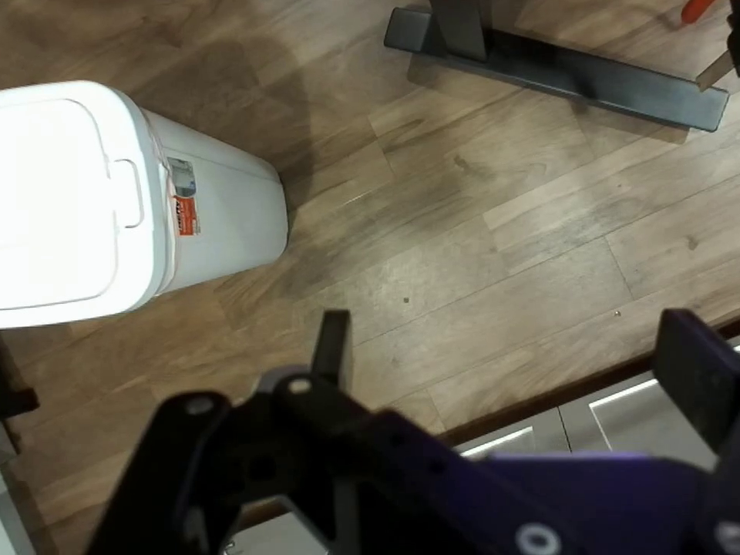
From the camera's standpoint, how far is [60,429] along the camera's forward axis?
154.0 cm

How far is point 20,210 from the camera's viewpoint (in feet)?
2.596

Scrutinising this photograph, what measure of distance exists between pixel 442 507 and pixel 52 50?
1679 millimetres

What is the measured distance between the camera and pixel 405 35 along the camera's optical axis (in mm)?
1158

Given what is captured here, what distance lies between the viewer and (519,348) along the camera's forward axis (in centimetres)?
121.4

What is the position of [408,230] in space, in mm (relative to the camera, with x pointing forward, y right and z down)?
(1244, 85, -105)

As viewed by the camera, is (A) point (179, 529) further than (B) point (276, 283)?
No

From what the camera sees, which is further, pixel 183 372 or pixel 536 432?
pixel 183 372

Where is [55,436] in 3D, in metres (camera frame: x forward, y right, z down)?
(1.547, -0.828, 0.422)

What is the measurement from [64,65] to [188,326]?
707 millimetres

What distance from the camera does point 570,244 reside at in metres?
1.166

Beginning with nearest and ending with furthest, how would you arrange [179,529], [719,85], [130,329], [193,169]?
[179,529], [193,169], [719,85], [130,329]

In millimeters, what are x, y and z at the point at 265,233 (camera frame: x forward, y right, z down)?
(1155, -210, -90)

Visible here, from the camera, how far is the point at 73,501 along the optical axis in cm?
155.1

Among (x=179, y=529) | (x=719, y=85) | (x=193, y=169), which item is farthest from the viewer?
(x=719, y=85)

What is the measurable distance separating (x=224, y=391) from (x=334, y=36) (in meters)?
0.871

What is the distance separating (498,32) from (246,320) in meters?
0.849

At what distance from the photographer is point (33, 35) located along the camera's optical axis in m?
1.447

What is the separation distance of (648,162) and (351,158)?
0.623 metres

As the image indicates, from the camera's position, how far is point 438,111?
120.5 cm

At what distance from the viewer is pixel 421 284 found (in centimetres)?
125.0

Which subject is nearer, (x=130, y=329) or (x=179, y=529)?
(x=179, y=529)

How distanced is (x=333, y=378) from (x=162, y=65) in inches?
56.30
